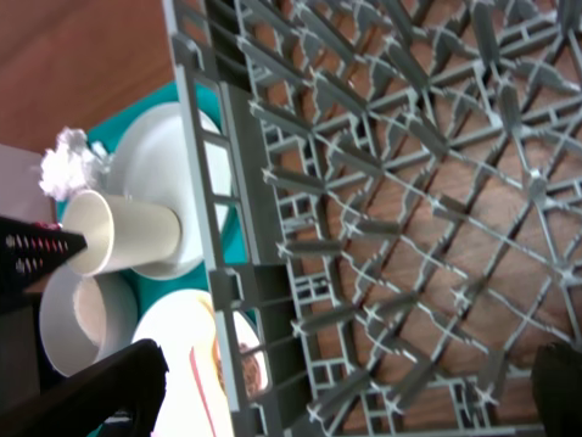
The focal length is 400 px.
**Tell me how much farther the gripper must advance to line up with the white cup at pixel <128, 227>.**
0.242 m

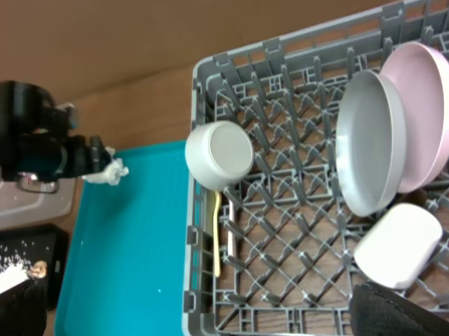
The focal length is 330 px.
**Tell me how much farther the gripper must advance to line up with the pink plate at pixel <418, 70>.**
0.340 m

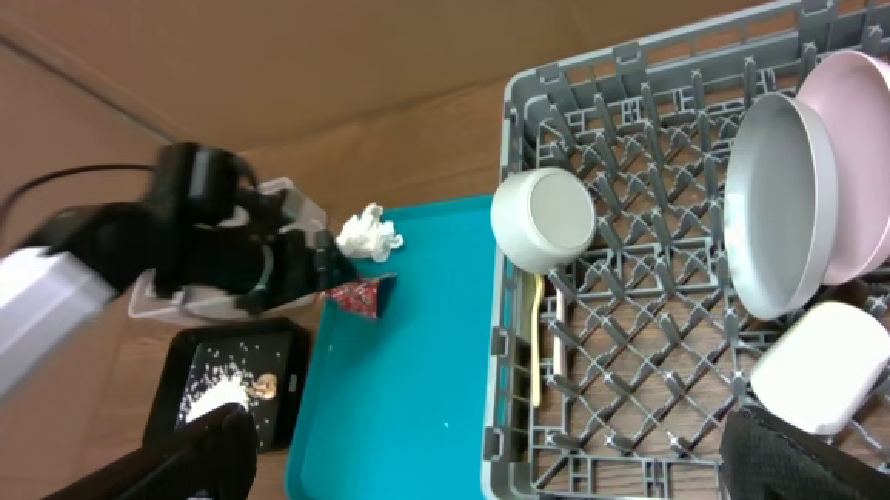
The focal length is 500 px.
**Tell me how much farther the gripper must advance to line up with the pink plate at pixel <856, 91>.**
0.329 m

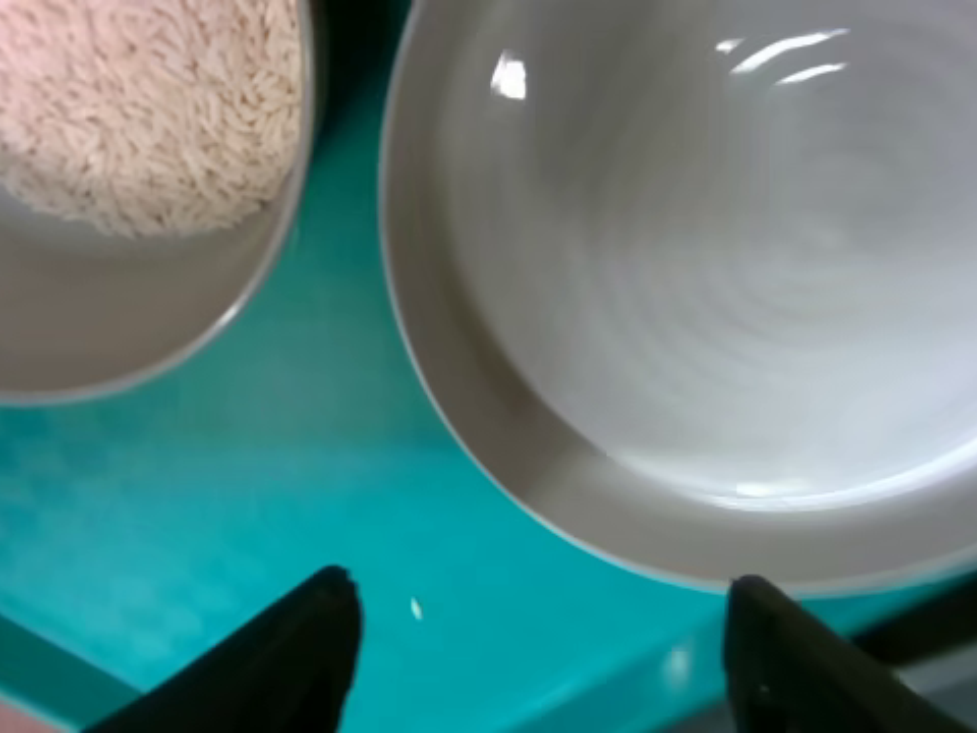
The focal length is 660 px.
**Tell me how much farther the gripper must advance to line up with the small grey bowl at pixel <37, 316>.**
0.048 m

